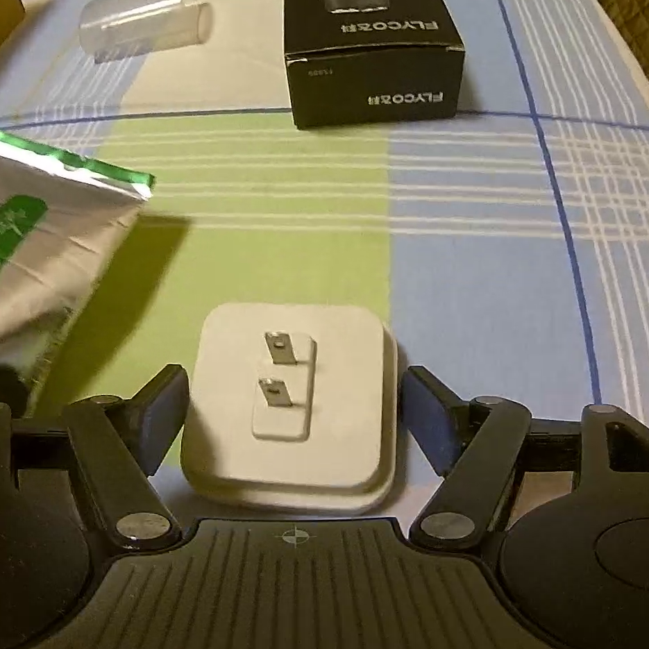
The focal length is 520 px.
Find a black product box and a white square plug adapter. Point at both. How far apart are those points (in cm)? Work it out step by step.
Black product box: at (374, 48), depth ≈ 20.8 cm
White square plug adapter: at (293, 386), depth ≈ 12.3 cm
Offset in the image plane ≈ 12.4 cm
Depth offset = 20.8 − 12.3 = 8.5 cm
Distance = √(offset in the image plane² + depth offset²) = √(12.4² + 8.5²) = 15.0 cm
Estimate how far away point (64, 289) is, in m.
0.165
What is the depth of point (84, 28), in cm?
28.9
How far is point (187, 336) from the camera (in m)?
0.189
